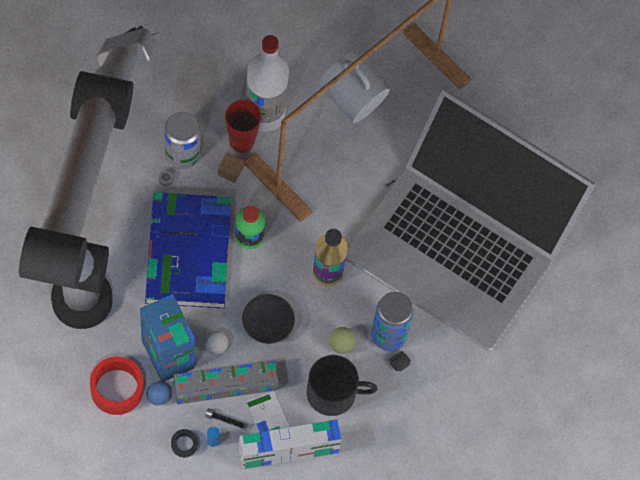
<question>Tell me how far into the scene the ball located at [158, 393] sits, measured from the camera.
A: 8.93 m
B: 4.22 m
C: 2.00 m</question>
<answer>B</answer>
<question>Does pixel [354, 108] lie beyond 8 m of the camera?
A: No
B: Yes</question>
<answer>A</answer>
<question>Between the box located at [289, 444] and the plug located at [400, 361], what's the distance?
A: 0.29 m
B: 0.56 m
C: 1.10 m
D: 0.15 m</question>
<answer>A</answer>
<question>Range to the box located at [289, 444]?
A: 39.42 m
B: 4.15 m
C: 8.80 m
D: 18.62 m</question>
<answer>B</answer>
<question>What's the depth of the jar located at [392, 321] in this frame?
A: 2.52 m
B: 4.19 m</question>
<answer>B</answer>
<question>So is the plug located at [400, 361] further from the camera than 2 m, would you say?
A: No
B: Yes</question>
<answer>B</answer>
<question>Quick one: depth of pixel [343, 463]?
A: 2.76 m
B: 4.24 m</question>
<answer>B</answer>
